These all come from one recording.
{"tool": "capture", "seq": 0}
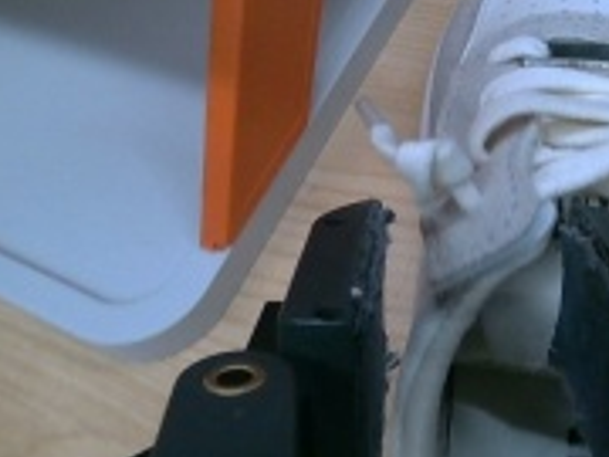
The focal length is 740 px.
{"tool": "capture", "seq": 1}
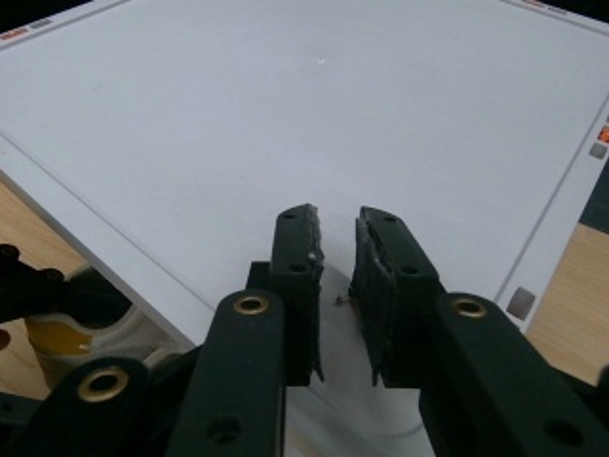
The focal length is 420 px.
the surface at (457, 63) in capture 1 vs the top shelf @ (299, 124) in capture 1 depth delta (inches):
1.3
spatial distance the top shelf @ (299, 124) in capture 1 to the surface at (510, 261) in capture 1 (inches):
3.6
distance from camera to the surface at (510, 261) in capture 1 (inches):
4.9
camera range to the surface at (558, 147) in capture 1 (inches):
6.3
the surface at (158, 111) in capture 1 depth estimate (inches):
6.4
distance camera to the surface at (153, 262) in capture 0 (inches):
6.9
